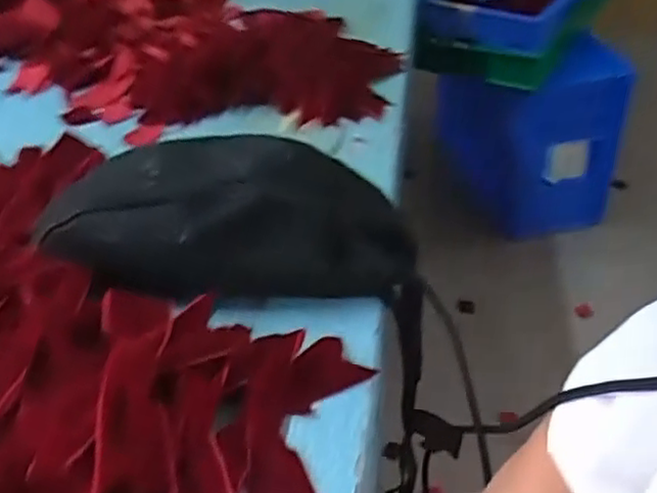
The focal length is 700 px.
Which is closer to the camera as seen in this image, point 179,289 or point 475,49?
point 179,289

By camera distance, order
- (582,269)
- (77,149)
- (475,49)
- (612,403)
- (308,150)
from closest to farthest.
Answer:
(612,403) → (308,150) → (77,149) → (475,49) → (582,269)

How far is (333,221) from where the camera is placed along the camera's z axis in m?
0.49

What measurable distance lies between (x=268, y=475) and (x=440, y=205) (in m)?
1.07

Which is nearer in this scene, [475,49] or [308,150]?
[308,150]

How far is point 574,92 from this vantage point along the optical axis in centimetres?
137.3

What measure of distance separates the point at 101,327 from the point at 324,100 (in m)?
0.46

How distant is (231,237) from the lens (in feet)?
1.59

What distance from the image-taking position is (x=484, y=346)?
1.52 meters

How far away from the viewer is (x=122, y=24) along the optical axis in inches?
34.69

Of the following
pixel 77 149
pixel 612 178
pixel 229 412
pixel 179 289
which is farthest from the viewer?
pixel 612 178

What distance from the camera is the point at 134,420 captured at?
38.0cm

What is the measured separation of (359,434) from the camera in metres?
0.43

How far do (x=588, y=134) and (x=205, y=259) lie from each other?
1.14 m

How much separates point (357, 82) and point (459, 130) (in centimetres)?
60.0

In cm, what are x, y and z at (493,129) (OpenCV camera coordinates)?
(31.8, -22.6, 134.9)

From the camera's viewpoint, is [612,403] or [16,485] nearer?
[612,403]

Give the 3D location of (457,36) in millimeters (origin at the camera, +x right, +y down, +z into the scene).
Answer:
(241, -392, 1308)

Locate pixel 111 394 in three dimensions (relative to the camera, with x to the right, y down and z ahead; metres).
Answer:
(-0.114, 0.078, 0.376)

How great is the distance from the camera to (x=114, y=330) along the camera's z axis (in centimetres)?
42.8

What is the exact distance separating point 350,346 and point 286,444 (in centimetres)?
9.7

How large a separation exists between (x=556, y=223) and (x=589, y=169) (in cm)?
15.3

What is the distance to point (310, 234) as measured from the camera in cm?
48.7
